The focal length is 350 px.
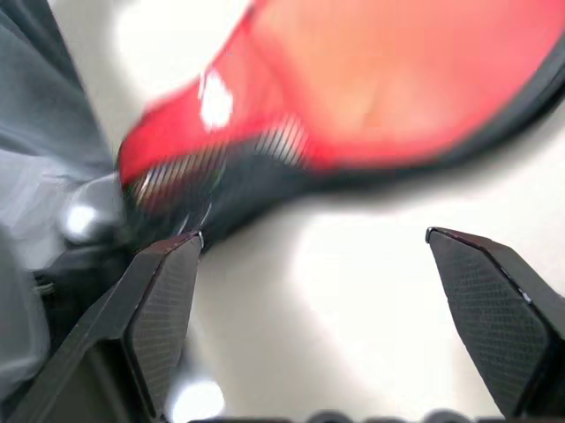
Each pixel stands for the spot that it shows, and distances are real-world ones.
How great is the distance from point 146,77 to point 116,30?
0.061m

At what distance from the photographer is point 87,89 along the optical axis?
27.1 centimetres

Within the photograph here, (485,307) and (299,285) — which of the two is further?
(299,285)

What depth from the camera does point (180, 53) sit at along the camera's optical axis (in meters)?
0.247

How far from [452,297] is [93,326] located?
8.6 cm

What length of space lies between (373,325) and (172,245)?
11.3 centimetres

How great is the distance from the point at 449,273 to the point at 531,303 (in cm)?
3.1

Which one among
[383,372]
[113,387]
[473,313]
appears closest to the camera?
[113,387]

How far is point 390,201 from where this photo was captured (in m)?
0.174

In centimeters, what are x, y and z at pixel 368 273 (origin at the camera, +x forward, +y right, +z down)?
(16.8, 4.4, 3.0)

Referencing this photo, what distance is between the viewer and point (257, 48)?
0.220 metres

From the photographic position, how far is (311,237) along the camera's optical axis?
18.0cm

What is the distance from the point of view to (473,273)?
0.268 ft

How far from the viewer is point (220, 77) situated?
21.7 cm

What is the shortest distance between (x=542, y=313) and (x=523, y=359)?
10 mm

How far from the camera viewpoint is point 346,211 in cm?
17.8

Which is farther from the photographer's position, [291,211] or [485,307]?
[291,211]

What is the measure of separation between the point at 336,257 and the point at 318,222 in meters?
0.020

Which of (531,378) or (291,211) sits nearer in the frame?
(531,378)

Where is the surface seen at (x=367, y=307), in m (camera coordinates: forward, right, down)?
(0.164, 0.042, 0.045)

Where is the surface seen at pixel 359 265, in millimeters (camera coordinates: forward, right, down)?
(170, 40, 27)

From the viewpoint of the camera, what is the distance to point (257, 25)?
0.226m

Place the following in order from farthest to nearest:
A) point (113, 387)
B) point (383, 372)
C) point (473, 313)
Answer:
1. point (383, 372)
2. point (473, 313)
3. point (113, 387)
